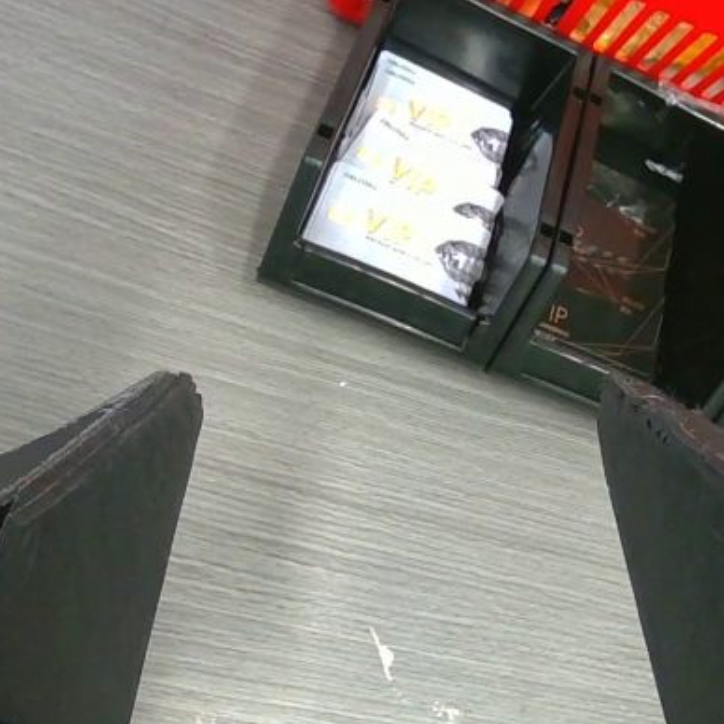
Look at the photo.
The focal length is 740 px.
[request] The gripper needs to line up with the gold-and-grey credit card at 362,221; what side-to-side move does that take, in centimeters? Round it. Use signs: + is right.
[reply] -2
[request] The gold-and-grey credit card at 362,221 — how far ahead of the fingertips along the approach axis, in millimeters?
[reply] 185
